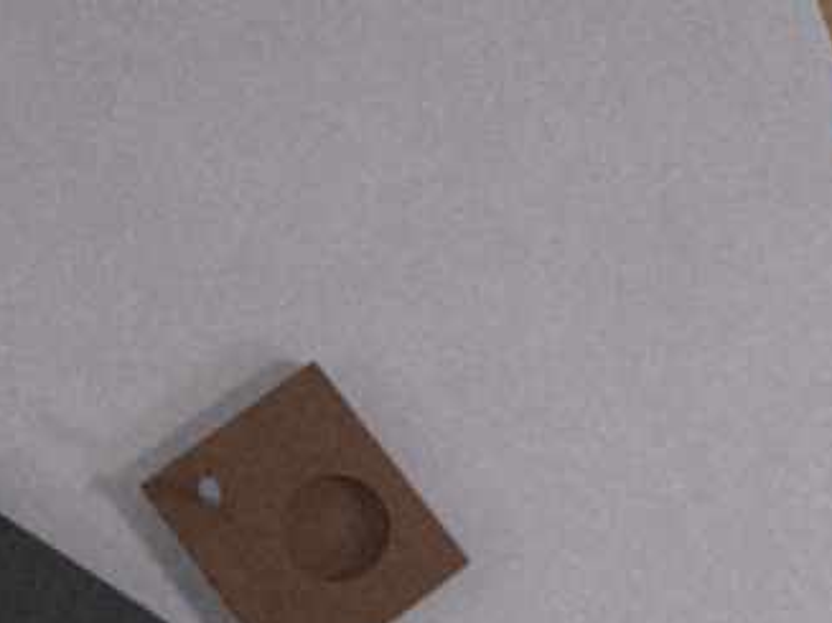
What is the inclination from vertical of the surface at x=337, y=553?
About 90 degrees.
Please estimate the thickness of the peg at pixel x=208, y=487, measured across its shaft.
About 0.5 centimeters.
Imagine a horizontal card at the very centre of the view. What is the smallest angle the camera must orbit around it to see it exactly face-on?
About 18 degrees.
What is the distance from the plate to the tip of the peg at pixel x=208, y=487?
About 1.3 centimeters.
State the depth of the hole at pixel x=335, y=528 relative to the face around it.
About 0.5 centimeters.
